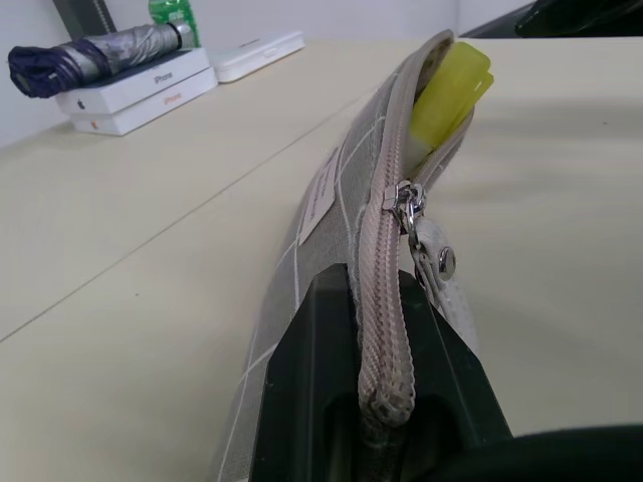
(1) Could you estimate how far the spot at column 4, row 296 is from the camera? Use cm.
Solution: 25.2 cm
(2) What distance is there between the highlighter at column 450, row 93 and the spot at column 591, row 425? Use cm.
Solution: 12.2 cm
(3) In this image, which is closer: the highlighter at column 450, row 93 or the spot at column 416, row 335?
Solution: the spot at column 416, row 335
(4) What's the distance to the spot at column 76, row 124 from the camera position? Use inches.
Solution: 19.2 in
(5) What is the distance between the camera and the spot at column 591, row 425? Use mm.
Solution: 133 mm
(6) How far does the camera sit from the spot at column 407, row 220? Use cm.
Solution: 7.9 cm
